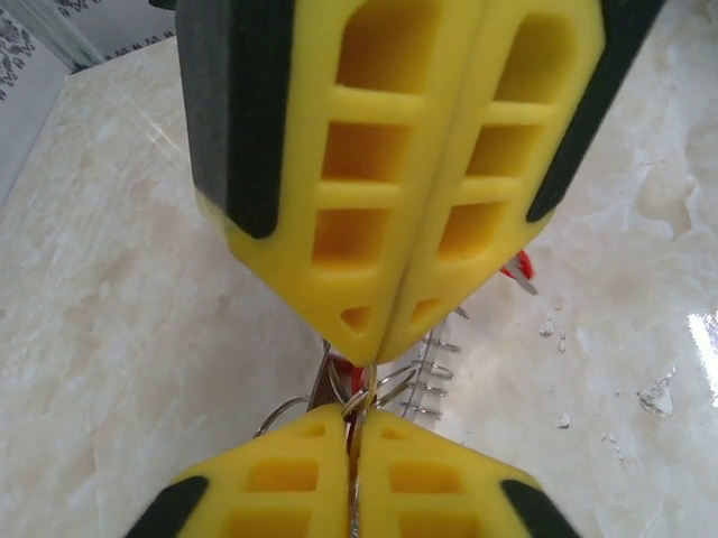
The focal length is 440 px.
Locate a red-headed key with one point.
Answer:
(350, 382)

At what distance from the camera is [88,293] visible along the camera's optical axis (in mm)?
385

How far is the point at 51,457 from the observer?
0.317 m

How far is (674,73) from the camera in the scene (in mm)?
275

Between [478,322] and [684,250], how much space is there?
111mm

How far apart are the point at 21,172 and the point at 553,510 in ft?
2.176

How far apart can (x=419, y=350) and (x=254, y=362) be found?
110 millimetres

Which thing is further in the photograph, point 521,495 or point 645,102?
point 645,102

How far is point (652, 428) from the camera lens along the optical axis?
0.198 metres

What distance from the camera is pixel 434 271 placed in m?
0.064

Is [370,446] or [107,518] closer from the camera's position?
[370,446]

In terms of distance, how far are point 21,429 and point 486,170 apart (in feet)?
1.358

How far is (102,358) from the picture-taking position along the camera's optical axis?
1.123 ft

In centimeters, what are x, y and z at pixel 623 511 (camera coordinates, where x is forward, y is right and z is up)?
(18.9, 11.8, -10.4)

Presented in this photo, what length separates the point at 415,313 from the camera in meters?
0.071

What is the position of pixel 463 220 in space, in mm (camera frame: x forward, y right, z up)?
(66, 17, 8)

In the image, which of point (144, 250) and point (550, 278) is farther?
point (144, 250)

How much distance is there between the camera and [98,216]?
432 millimetres
